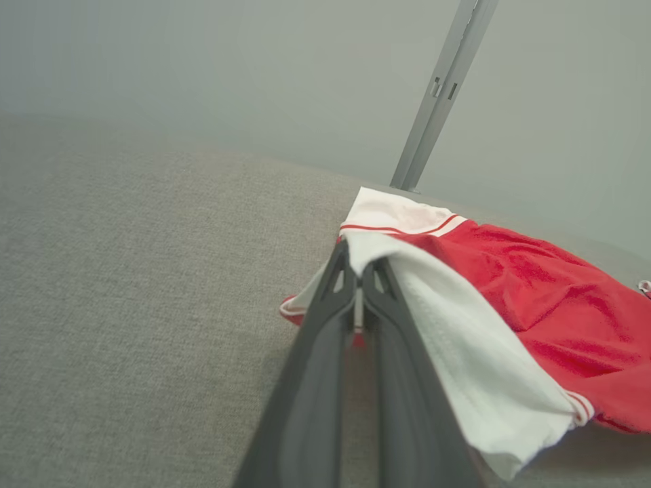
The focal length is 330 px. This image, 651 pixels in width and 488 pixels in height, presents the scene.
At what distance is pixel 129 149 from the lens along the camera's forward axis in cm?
36.4

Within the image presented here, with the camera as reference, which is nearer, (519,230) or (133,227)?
(133,227)

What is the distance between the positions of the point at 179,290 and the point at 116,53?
0.654 metres

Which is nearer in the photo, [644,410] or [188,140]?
[644,410]

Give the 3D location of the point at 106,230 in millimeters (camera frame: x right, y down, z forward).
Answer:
(-164, -10, 254)

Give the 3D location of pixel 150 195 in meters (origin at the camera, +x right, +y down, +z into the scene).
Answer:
(-0.156, -0.044, 0.303)

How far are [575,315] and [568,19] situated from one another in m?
0.677

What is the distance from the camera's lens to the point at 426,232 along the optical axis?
0.331 m

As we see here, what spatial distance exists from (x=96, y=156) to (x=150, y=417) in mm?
280

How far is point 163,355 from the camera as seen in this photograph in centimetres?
19.2

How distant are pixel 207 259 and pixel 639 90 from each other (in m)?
0.978

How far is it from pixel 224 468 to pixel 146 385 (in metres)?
0.059

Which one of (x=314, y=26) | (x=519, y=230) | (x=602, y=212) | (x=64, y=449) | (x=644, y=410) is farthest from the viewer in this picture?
(x=602, y=212)

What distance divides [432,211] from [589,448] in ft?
0.769

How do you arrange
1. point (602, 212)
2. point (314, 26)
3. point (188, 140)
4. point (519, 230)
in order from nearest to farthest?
point (188, 140) → point (519, 230) → point (314, 26) → point (602, 212)

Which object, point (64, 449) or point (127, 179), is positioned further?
point (127, 179)

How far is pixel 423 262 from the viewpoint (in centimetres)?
10.9

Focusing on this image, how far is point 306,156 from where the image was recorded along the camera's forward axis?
2.503 feet

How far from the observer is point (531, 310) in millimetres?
258

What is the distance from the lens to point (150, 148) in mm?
379

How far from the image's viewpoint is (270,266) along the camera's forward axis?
26.4 cm

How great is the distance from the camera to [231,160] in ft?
1.332

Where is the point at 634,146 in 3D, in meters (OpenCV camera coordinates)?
(0.773, -0.243, 0.751)
